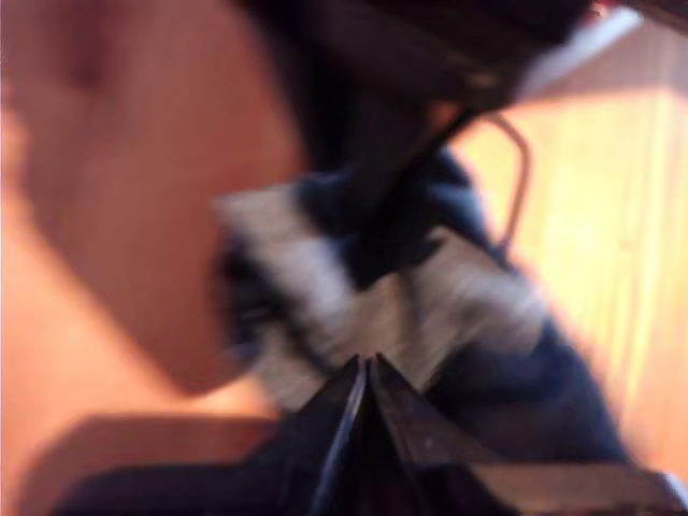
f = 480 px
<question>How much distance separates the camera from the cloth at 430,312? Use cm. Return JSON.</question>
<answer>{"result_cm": 12.2}</answer>
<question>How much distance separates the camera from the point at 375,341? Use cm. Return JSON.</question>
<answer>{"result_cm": 12.4}</answer>
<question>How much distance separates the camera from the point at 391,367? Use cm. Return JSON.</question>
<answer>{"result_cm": 12.1}</answer>
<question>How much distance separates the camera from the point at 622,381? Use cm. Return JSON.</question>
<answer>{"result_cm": 15.7}</answer>
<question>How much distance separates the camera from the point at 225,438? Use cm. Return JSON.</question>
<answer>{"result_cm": 13.9}</answer>
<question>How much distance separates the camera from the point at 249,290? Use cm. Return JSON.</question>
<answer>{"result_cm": 12.5}</answer>
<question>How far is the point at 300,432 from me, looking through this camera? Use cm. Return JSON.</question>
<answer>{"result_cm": 8.9}</answer>
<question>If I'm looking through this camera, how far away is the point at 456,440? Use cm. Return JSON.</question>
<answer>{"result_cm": 8.6}</answer>
